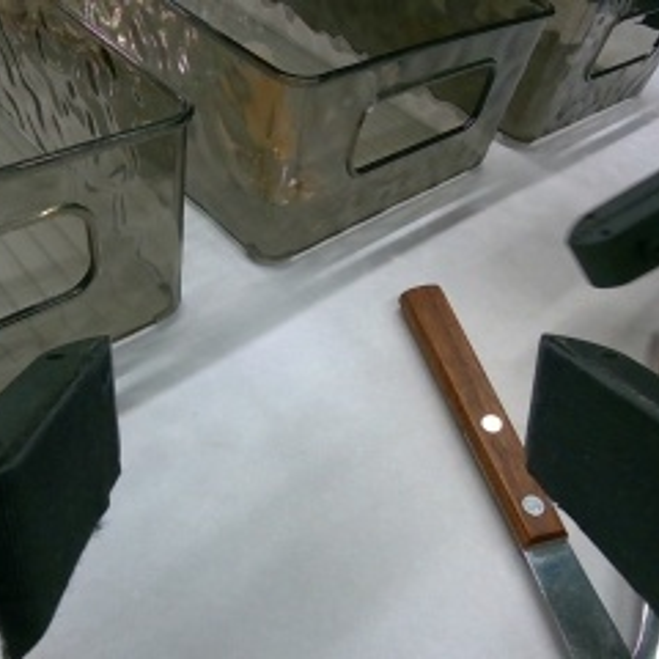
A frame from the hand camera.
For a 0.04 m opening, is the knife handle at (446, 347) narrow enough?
yes
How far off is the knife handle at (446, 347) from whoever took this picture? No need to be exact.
about 0.20 m
